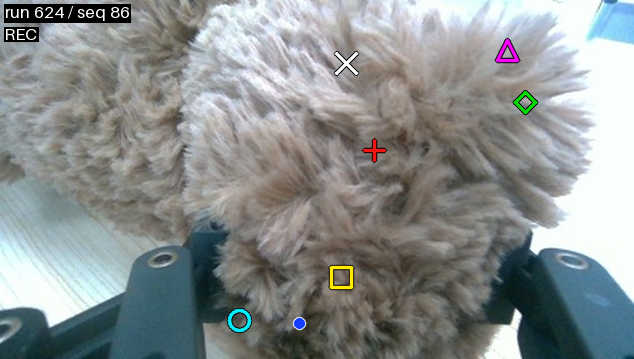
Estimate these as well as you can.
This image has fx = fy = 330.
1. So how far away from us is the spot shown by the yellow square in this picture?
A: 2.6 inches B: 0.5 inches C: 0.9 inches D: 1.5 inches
A: 2.6 inches
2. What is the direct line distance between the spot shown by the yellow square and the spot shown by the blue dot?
0.5 inches
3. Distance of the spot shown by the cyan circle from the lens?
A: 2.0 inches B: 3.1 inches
B: 3.1 inches
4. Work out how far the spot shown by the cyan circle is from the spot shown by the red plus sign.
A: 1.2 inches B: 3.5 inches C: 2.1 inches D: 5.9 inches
C: 2.1 inches
